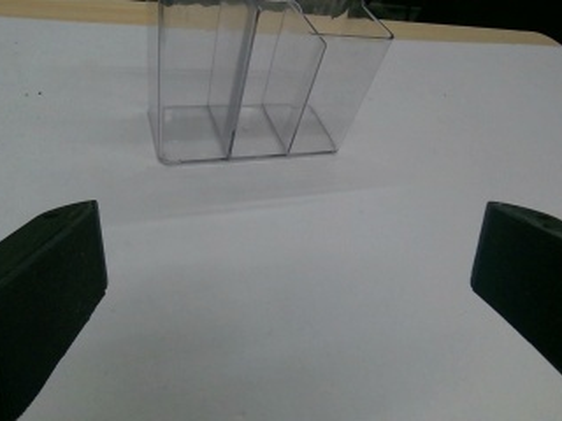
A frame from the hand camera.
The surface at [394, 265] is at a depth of 219 millimeters.
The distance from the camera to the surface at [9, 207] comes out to 182 millimeters.
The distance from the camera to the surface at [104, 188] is 203 millimeters.
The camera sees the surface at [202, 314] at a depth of 172 millimeters.
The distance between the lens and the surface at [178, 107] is 215 millimeters.
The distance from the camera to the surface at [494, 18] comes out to 1148 millimeters.
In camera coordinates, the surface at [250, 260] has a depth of 198 millimeters.
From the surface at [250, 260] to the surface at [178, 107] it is 97 millimeters.
